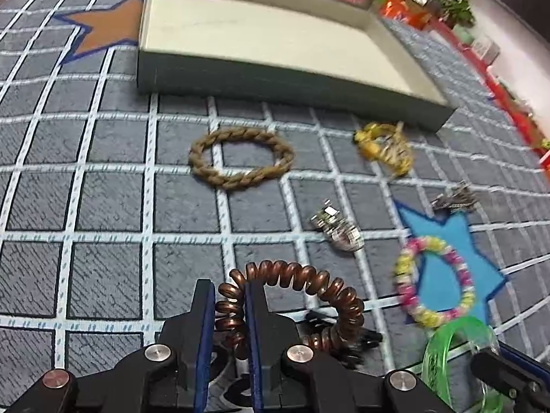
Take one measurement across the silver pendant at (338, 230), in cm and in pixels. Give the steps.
True size ≈ 3.2 cm
Edges: (318, 211), (359, 249)
Apparent size = √((359 − 318)² + (249 − 211)²) = 56 px
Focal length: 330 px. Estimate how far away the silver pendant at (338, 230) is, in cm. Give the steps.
Depth = focal length × true size / apparent size = 330 × 3.2 / 56 = 18.9 cm
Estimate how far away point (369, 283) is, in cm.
16.8
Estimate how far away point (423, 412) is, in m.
0.053
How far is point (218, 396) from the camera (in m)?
0.122
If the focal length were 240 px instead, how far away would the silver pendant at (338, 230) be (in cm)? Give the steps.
Depth = focal length × true size / apparent size = 240 × 3.2 / 56 = 13.7 cm
